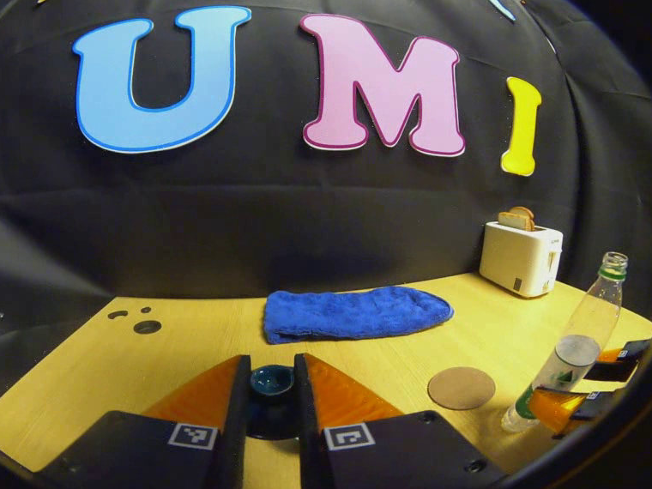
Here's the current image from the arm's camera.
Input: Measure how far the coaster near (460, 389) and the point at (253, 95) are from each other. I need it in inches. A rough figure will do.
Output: 22
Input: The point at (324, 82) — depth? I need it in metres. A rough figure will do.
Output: 0.38
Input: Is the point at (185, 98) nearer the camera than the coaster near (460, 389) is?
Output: no
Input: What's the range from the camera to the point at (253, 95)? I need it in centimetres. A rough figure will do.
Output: 36
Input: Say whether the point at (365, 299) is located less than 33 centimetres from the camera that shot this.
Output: no
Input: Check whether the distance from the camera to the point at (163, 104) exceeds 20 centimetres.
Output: yes
